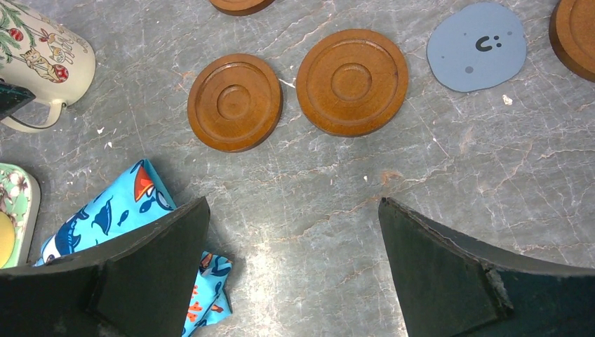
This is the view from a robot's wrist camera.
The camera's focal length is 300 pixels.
check: width of the ringed brown coaster at pixel (352,74) < 0.07 m? True or false?
False.
What's the camera's distance to the beige mug at pixel (46,55)?
0.339 m.
If I'm looking through this camera, how far away is the ringed brown coaster at pixel (352,74)?
0.303 m.
